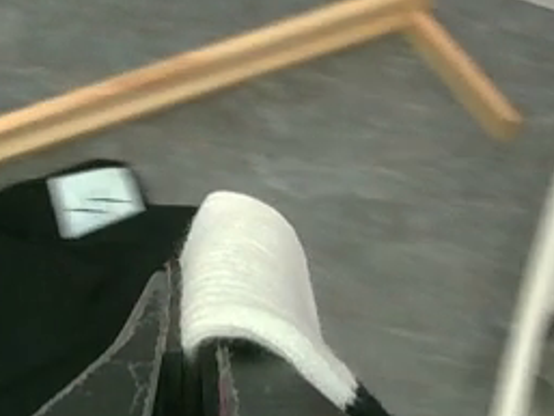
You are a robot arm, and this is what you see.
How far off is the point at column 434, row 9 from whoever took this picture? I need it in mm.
Roughly 706 mm.
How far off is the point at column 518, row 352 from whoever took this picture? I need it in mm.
Roughly 428 mm.
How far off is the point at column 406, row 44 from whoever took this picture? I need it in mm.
Roughly 680 mm.
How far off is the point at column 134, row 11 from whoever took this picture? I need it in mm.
Roughly 692 mm.
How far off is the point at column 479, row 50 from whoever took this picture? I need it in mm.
Roughly 678 mm.
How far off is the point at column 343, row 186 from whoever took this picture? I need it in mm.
Roughly 594 mm.
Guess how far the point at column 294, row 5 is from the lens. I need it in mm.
Roughly 703 mm.
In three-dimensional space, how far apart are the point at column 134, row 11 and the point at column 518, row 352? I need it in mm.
Roughly 426 mm.
